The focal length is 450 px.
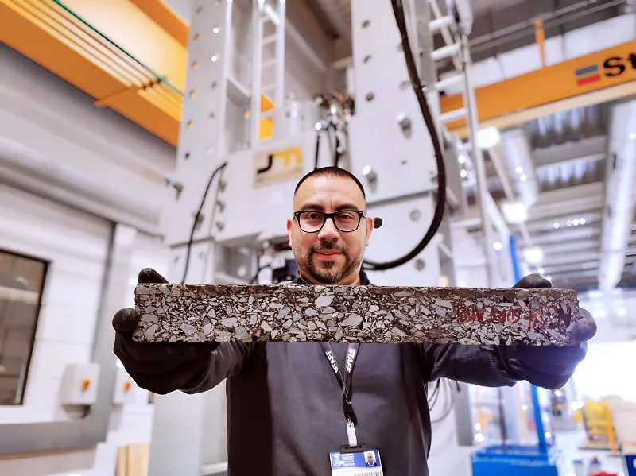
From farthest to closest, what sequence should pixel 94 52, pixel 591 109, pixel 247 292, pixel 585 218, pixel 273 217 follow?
pixel 585 218, pixel 591 109, pixel 94 52, pixel 273 217, pixel 247 292

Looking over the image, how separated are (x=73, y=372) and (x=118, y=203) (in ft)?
2.81

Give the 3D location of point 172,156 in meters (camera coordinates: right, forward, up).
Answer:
(-0.94, 2.88, 0.53)

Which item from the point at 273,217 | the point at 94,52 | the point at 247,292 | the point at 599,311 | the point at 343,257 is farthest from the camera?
the point at 599,311

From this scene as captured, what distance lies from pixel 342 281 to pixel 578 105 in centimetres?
248

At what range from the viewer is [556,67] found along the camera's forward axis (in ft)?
8.69

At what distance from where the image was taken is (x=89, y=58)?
6.31ft

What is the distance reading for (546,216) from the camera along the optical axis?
5.58m

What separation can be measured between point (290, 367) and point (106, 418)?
1.84m

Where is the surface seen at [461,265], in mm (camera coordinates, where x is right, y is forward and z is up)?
(1403, 4359, -272)

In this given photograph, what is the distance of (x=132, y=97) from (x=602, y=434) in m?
5.91

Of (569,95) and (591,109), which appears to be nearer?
(569,95)

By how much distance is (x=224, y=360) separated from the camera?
71cm

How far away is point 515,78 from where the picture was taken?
9.17ft

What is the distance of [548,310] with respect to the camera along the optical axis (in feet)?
1.77

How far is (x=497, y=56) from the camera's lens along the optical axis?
3406 millimetres

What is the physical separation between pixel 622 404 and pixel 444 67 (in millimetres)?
3234

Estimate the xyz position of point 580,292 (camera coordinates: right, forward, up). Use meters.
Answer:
(4.99, 8.46, -1.03)

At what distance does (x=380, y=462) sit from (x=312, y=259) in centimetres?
38

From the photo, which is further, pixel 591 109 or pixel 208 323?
pixel 591 109

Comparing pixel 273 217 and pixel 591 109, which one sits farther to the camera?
pixel 591 109

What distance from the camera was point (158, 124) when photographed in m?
2.38

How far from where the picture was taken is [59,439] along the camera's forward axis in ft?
6.45
